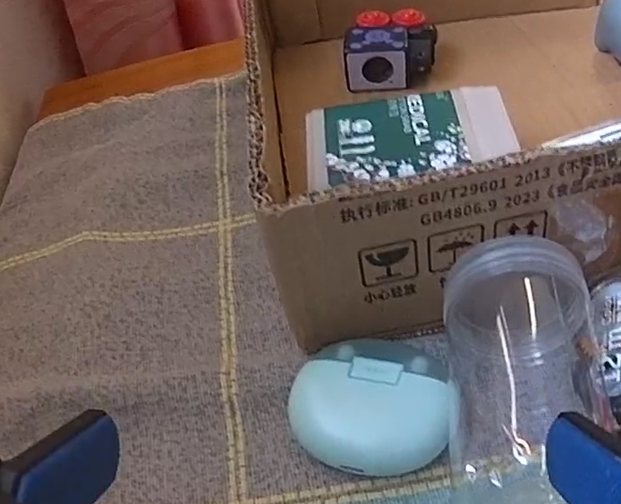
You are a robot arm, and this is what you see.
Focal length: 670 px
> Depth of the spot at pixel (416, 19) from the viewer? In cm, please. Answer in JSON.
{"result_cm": 36.6}
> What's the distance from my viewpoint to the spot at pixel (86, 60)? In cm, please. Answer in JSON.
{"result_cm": 56.8}
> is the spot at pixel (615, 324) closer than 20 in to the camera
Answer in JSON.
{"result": true}
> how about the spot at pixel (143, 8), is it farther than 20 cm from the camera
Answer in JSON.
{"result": true}
